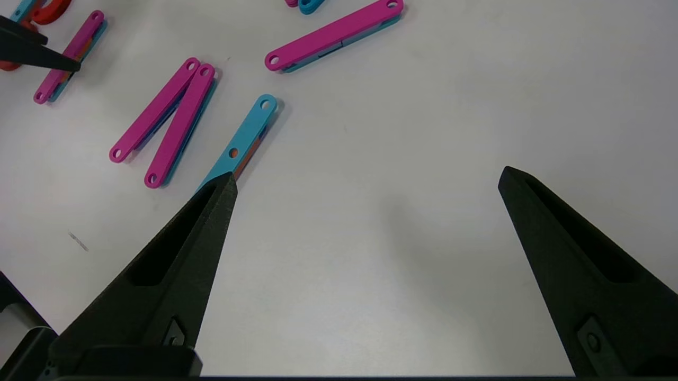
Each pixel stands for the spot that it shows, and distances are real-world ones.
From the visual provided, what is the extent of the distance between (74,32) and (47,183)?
0.661ft

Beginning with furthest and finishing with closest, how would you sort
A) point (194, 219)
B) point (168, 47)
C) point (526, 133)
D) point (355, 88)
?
point (168, 47), point (355, 88), point (526, 133), point (194, 219)

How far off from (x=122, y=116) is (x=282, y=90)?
0.608 feet

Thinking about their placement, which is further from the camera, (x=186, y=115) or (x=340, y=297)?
(x=186, y=115)

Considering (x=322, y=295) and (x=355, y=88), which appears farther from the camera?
(x=355, y=88)

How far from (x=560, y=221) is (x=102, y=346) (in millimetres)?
109

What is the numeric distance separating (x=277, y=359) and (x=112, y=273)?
18.1cm

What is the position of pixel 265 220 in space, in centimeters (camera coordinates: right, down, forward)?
(-6.2, 2.1, 28.1)

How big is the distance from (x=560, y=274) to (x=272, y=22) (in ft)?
1.107

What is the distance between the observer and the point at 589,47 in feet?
0.812

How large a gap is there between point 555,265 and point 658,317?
24 millimetres

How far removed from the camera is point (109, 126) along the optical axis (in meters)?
0.363

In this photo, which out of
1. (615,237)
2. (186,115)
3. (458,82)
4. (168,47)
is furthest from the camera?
(168,47)

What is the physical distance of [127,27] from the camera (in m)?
0.399

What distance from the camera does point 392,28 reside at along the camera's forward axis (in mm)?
298

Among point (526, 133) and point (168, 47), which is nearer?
point (526, 133)

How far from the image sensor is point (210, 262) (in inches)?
3.86

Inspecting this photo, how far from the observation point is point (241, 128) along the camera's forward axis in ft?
0.976

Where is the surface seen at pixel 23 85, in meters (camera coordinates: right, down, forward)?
(-0.396, -0.137, 0.427)

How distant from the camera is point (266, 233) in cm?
27.8

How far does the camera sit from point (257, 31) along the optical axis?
0.340 m

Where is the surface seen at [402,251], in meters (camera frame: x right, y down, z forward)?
(0.043, 0.040, 0.244)

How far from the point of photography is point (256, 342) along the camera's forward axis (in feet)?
0.840
